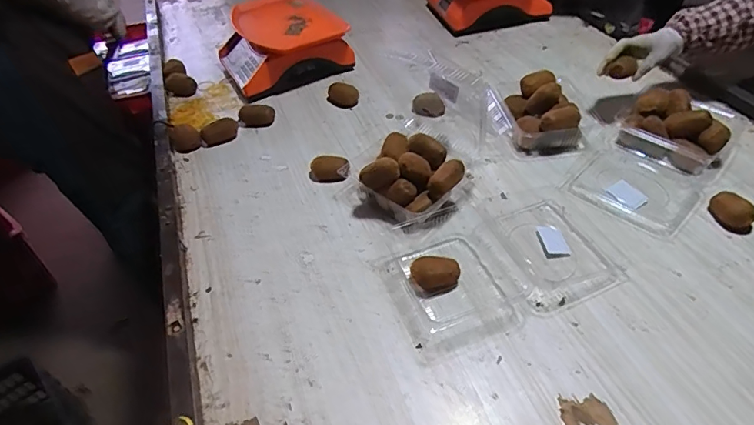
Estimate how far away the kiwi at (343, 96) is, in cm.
111.1
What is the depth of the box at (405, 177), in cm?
82.6
